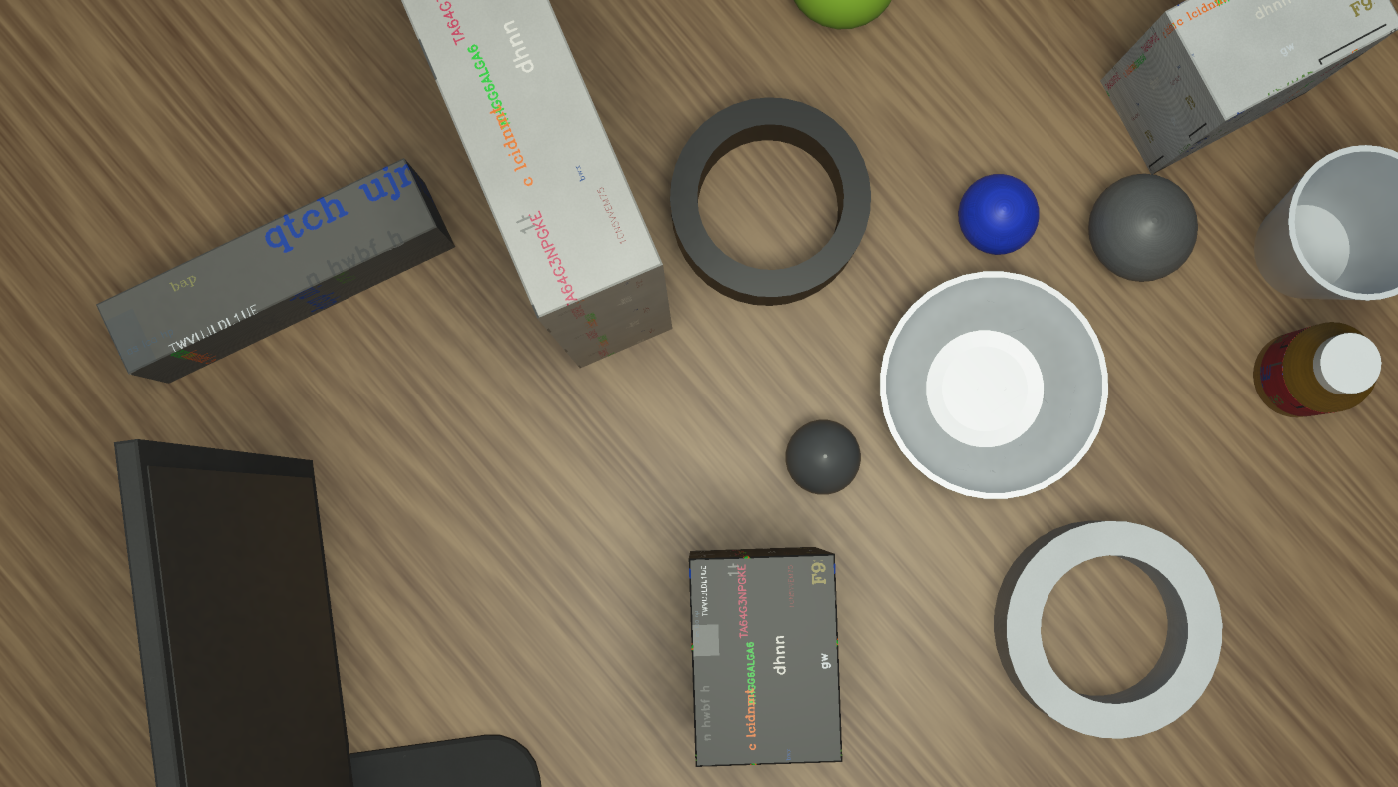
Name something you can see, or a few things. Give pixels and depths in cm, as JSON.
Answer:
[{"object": "bottle", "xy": [1316, 370], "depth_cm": 105.5}]

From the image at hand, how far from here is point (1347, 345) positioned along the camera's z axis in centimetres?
104.8

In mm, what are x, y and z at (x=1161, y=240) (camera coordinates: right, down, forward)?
(238, -79, 1093)

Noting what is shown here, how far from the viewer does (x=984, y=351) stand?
3.742ft

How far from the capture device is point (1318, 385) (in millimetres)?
1062

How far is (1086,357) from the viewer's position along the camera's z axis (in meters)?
1.115

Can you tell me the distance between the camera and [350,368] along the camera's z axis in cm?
114.4

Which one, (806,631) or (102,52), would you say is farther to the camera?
(102,52)

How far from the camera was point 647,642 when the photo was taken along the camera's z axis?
113.6cm

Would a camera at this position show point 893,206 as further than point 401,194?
Yes

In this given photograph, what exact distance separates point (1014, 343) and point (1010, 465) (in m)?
0.067

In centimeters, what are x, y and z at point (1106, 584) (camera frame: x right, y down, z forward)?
(21.9, 10.3, 113.8)

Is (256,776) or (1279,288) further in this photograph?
(1279,288)

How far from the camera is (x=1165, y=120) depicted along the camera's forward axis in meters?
1.075

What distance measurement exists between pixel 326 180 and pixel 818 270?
0.274 m

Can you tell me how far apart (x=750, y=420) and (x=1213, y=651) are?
0.884ft

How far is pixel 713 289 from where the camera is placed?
114.6 cm

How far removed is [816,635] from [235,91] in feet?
1.479
